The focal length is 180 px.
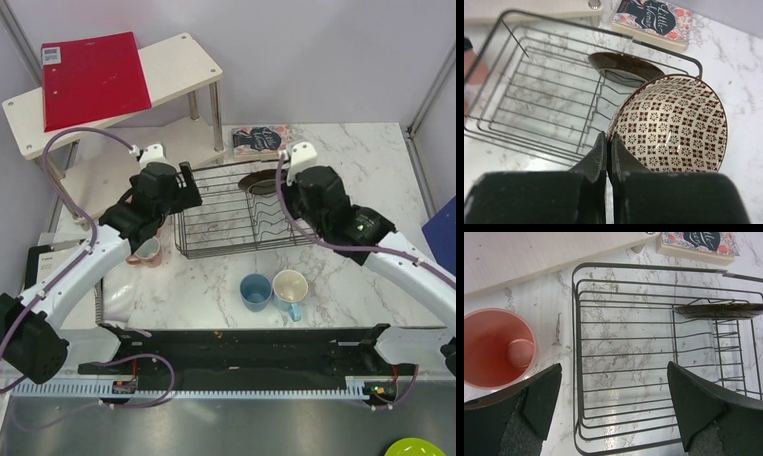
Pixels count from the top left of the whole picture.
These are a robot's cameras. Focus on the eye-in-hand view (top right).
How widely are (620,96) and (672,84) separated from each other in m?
0.285

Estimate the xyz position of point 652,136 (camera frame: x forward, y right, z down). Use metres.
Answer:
(0.199, 0.043, 0.026)

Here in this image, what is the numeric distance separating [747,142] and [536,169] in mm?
485

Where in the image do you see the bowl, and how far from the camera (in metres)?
(669, 126), 0.197 metres

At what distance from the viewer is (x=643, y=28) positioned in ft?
1.508

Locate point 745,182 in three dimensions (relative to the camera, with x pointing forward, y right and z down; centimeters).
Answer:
(40.5, 29.8, 15.7)

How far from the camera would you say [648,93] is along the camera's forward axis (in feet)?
0.568

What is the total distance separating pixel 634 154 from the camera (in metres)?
0.192

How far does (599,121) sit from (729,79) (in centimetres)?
35.6

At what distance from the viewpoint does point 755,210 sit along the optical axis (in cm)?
39.1

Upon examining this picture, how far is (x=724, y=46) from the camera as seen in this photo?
0.502 meters

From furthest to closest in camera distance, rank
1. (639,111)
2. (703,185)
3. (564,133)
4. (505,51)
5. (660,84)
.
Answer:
(505,51)
(564,133)
(639,111)
(660,84)
(703,185)

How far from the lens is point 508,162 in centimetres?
38.3

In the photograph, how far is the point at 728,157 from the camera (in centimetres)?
41.8

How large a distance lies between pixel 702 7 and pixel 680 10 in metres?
0.066

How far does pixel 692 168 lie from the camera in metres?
0.181

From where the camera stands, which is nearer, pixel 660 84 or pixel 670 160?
pixel 660 84

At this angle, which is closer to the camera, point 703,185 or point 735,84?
point 703,185
